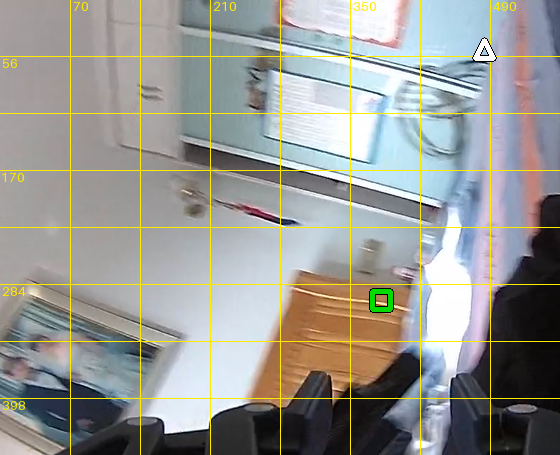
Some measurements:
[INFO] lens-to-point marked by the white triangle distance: 2.3m
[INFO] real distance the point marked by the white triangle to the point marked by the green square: 1.3m
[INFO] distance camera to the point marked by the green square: 2.2m
